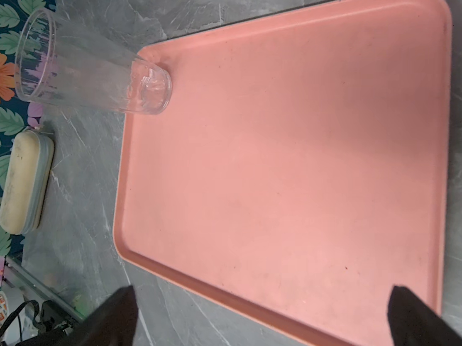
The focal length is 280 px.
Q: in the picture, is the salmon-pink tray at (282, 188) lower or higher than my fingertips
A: Higher.
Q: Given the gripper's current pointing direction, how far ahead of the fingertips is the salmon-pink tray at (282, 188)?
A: 15.7cm.
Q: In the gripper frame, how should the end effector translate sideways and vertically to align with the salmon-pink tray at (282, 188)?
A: 2.5cm to the right and 6.6cm down.
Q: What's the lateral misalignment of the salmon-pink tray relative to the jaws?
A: 2.5cm to the right.
